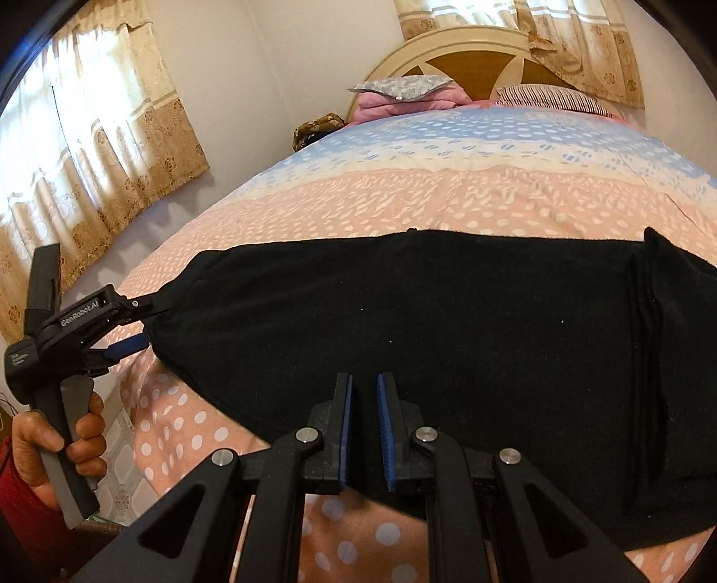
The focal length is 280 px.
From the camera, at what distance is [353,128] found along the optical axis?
3.596ft

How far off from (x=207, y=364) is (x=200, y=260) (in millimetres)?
170

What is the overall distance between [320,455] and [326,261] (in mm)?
163

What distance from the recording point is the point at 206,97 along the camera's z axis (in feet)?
4.019

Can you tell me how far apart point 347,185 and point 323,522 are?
1.326 feet

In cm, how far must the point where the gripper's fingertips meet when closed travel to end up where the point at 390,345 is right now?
2.5

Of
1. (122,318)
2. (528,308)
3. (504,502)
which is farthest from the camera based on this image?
(122,318)

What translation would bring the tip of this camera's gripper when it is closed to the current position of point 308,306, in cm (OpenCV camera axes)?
(-3.6, -3.8, 5.2)

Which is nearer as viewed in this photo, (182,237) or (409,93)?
(182,237)

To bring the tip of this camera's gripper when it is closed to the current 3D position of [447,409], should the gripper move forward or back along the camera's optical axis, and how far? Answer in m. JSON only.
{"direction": "back", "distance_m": 0.024}

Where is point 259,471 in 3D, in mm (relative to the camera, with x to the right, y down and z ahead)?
(-28, 45, 64)

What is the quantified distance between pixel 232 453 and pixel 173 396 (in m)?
0.147

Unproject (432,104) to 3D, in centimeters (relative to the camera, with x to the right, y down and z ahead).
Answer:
(35.2, -99.3, 105.1)

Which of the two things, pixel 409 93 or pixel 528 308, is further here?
pixel 409 93

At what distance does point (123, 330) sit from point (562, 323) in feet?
1.579

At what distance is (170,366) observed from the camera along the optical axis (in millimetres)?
184

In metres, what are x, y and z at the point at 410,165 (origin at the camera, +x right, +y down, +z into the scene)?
(0.077, -0.222, 0.386)

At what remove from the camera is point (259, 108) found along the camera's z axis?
1602mm

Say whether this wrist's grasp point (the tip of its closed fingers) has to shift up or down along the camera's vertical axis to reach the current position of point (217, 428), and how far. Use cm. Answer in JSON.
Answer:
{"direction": "down", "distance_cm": 3.4}

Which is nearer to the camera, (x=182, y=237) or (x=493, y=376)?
(x=493, y=376)

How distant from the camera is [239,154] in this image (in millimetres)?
1591

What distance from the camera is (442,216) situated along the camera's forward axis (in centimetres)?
23.2

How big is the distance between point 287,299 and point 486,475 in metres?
0.166

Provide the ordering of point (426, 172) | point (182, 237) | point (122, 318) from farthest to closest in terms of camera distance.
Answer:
point (182, 237)
point (426, 172)
point (122, 318)

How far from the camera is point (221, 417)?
5.62 inches

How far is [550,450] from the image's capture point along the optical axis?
3.02 inches

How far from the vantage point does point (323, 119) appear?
1.578 m
